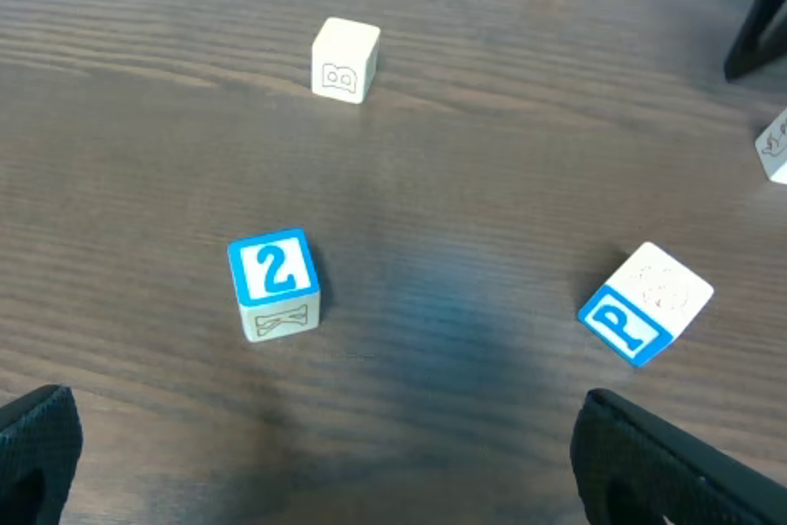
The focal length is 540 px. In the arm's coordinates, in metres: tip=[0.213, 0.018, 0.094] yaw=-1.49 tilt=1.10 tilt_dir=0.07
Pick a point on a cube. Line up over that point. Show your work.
Cube: pixel (654, 296)
Spot straight below the gripper: (307, 519)
Error right in the image ≈ 0.127 m
Error up in the image ≈ 0.070 m
Image right, in the arm's axes = (cos(yaw), sin(yaw)) = (cos(-1.49), sin(-1.49)) = (0.081, -0.997)
Image up, in the arm's axes = (-sin(yaw), cos(yaw)) = (0.997, 0.081)
Move = error right × image right + error up × image up = 0.127 × (0.081, -0.997) + 0.070 × (0.997, 0.081) = (0.080, -0.121) m
New position = tip + move = (0.213, 0.018) + (0.080, -0.121) = (0.293, -0.103) m
Length of the move = √(0.080² + (-0.121)²) = 0.145 m
Lined up before moving (within 0.02 m)? 0.145 ≥ 0.02, so no
